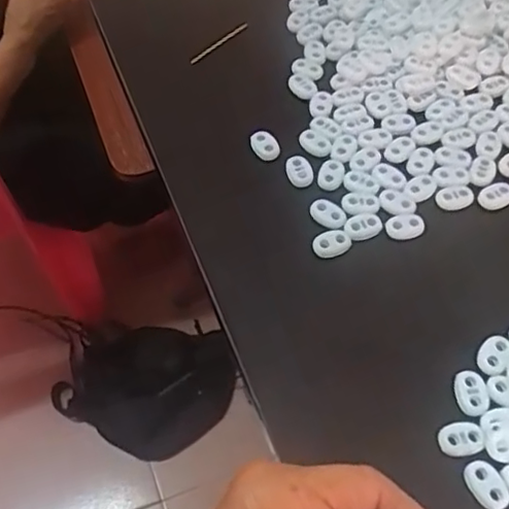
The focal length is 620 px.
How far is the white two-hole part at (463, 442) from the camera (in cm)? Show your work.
Edges: (437, 439), (484, 439)
Real span ≈ 2.2 cm
Span in pixels = 484 − 437 = 47 px
Distance from the camera = focal length × real span ÷ span in pixels = 620 × 2.2 ÷ 47 = 29.0 cm
